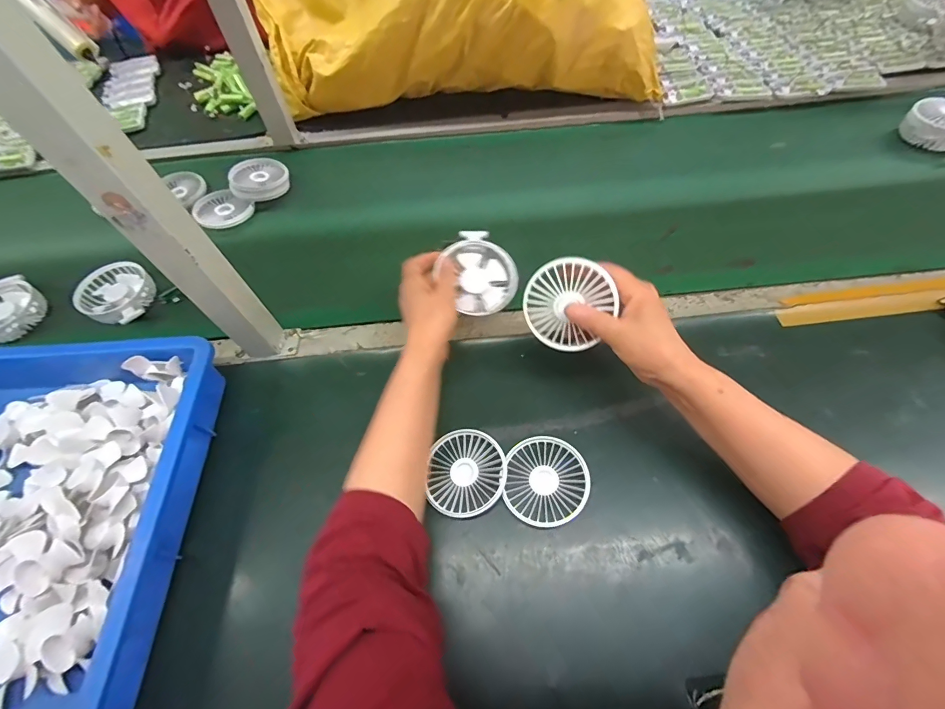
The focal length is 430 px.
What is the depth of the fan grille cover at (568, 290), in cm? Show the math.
Edges: (522, 305), (621, 305)
True size: about 9.5 cm
Size in pixels = 621 - 522 = 99 px
Depth = focal length * true size / size in pixels = 430 * 9.5 / 99 = 41.3 cm
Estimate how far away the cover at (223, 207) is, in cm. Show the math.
Edges: (192, 215), (254, 203)
True size: about 10.1 cm
Size in pixels = sqrt((254 - 192)^2 + (215 - 203)^2) = 63 px
Depth = focal length * true size / size in pixels = 430 * 10.1 / 63 = 68.9 cm
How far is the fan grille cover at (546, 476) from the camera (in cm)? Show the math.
Edges: (546, 436), (546, 528)
True size: about 9.5 cm
Size in pixels = 528 - 436 = 92 px
Depth = focal length * true size / size in pixels = 430 * 9.5 / 92 = 44.4 cm
